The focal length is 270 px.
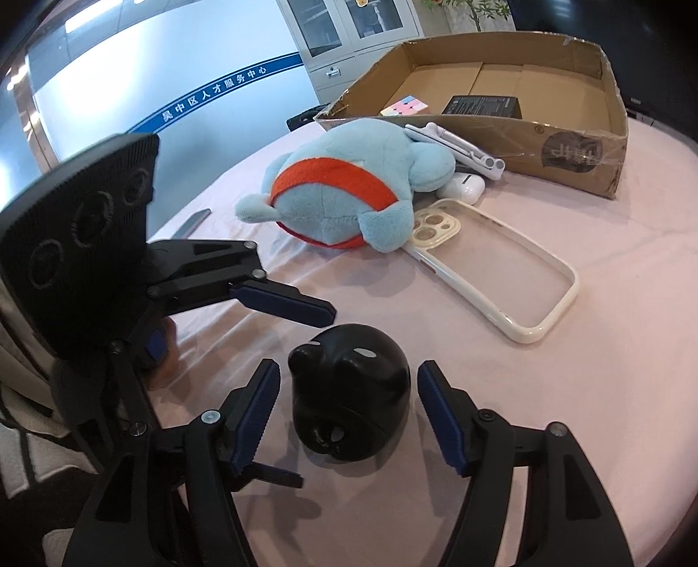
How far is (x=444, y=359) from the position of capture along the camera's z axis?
0.473 ft

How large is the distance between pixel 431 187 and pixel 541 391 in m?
0.17

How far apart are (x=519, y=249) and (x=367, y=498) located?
0.646 ft

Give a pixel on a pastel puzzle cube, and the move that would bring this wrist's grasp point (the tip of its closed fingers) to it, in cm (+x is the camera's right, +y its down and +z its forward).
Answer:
(403, 105), offset (7.4, -28.7, 18.2)

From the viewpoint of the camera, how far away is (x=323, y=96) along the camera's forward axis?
54.97 inches

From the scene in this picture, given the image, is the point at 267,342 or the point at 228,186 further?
the point at 228,186

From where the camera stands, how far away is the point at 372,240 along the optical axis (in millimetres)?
177

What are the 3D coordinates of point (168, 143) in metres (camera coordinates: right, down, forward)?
(-0.936, -0.722, 1.002)

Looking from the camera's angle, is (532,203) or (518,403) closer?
(518,403)

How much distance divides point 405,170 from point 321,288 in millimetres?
115

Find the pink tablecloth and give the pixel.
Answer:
(567, 414)

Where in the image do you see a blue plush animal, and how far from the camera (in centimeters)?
(349,187), 17.5 centimeters

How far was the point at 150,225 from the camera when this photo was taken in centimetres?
113.0

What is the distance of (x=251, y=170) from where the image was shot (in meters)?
0.60

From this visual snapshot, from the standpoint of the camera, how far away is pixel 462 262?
0.19 m

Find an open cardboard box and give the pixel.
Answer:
[567, 148]

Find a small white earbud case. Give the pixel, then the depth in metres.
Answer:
(462, 186), 0.221 metres

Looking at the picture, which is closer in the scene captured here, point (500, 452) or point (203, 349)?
point (500, 452)

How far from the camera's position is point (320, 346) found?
0.378 ft

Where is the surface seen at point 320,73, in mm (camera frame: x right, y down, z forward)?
(-179, -1289, 1268)

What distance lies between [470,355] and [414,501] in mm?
88

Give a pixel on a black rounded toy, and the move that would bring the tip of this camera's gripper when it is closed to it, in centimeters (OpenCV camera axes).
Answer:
[351, 399], offset (0.0, 1.1, -2.7)

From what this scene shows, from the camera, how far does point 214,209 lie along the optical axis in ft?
1.59
